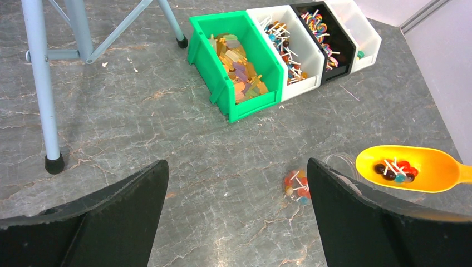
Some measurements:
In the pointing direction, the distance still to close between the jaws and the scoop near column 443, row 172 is 8.0 cm.
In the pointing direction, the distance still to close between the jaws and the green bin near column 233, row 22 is 36.2 cm.
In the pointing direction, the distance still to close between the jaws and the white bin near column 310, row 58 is 36.5 cm.
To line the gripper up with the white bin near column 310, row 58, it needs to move 15.4 cm right.
